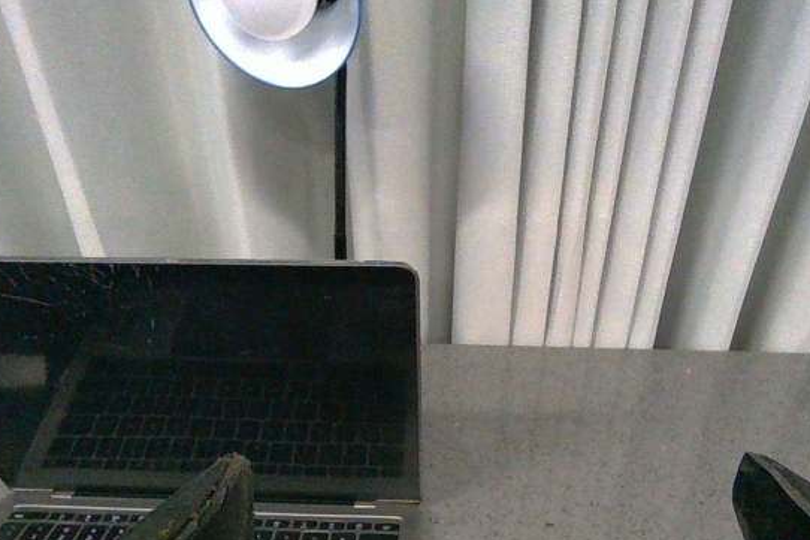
**Question:** Tell me if the lamp at (269, 18) is further right than the fingers. Write 1 for yes and 0 for no.
**Answer:** 0

**Question:** How far is the lamp at (269, 18) displaced vertically from the end effector's aim, in the end effector frame? In mm, please. Roughly is fine. Use a full sentence.
**Answer:** The up/down move of the end effector in its own frame that lines it up with the lamp at (269, 18) is 59mm up.

**Question:** how far in front of the tool tip is the lamp at (269, 18), along the approach
In mm, please. Roughly is fine. Use a full sentence.
**Answer:** Projected onto the approach axis, the distance from the fingertips to the lamp at (269, 18) comes to 332mm.

